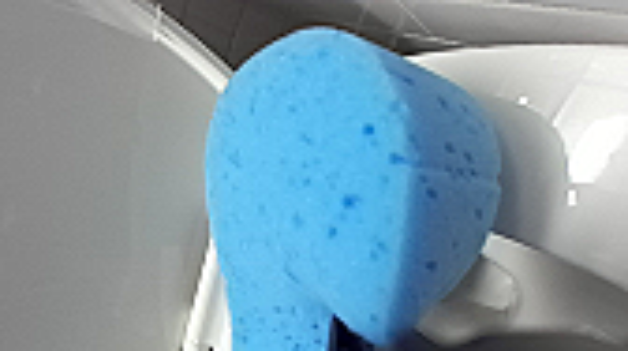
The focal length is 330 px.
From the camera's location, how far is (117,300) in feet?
0.861

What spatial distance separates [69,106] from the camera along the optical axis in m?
0.210

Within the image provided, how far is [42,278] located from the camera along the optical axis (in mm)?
234

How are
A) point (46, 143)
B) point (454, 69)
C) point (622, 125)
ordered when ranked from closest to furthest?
point (622, 125)
point (454, 69)
point (46, 143)

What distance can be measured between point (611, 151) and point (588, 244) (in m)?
0.036

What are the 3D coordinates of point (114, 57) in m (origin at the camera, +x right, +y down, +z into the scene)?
(-0.124, -0.078, 0.211)

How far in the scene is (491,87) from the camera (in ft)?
0.477

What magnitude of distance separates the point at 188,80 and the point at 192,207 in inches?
3.96

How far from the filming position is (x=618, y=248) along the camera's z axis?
0.118m

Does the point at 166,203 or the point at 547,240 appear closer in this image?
the point at 547,240

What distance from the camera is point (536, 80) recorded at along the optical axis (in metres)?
0.133

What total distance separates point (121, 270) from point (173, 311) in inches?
2.31

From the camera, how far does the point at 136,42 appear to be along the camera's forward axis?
212 millimetres

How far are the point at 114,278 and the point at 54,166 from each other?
0.320 feet

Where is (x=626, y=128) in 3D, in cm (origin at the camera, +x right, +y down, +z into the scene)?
(11.5, -1.8, 11.6)

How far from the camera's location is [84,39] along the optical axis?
20.1 centimetres

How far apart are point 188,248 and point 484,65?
0.247 metres

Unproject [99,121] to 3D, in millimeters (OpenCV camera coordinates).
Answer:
(-140, -39, 220)

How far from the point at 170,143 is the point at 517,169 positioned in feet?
0.725

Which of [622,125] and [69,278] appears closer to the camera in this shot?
[622,125]

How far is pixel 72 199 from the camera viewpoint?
22.7cm

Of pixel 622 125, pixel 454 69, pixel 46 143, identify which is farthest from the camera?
pixel 46 143

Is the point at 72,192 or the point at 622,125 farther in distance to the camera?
the point at 72,192
